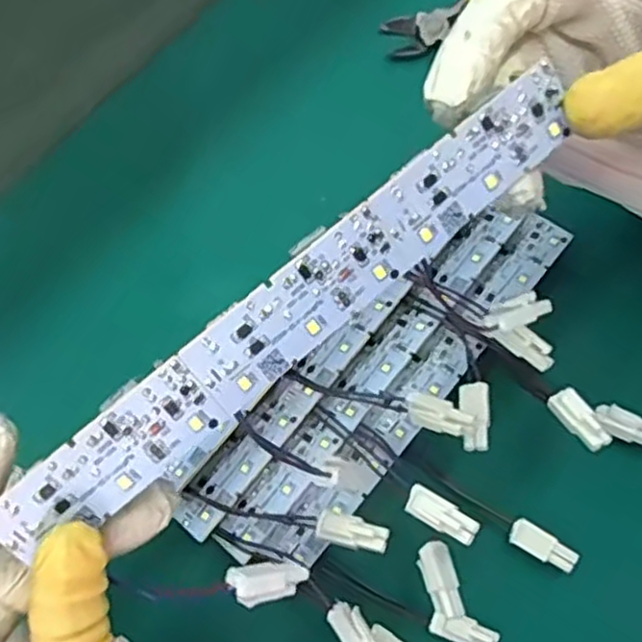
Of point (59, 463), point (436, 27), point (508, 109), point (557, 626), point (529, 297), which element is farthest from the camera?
point (436, 27)

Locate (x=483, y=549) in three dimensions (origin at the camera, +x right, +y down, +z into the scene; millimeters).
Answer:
(66, 93, 295)

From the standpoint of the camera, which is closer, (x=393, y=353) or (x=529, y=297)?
(x=529, y=297)

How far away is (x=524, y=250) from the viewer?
1.071 ft

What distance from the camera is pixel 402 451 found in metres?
0.295

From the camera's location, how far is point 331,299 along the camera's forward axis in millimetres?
194

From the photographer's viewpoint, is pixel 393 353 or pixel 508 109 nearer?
pixel 508 109

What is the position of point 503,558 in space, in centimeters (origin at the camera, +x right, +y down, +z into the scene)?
(7.3, 9.6, 29.4)

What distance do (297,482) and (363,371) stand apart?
0.179ft

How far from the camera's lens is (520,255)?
0.326m

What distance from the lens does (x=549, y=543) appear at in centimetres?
29.3

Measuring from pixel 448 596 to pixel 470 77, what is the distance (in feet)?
0.579

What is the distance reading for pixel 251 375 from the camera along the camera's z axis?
0.191 m

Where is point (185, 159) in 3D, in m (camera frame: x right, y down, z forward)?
(-0.068, -0.082, 0.359)

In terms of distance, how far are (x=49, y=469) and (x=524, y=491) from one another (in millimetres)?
204

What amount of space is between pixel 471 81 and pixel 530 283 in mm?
138

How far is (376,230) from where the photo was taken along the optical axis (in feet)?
0.636

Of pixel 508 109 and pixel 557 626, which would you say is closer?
pixel 508 109

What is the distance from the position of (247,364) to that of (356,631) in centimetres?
12.9

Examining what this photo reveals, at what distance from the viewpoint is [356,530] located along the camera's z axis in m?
0.255

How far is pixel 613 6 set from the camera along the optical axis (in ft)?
0.709

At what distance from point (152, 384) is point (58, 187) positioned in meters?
0.206

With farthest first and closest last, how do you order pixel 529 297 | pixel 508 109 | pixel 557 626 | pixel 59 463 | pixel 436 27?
pixel 436 27 > pixel 557 626 > pixel 529 297 > pixel 508 109 > pixel 59 463
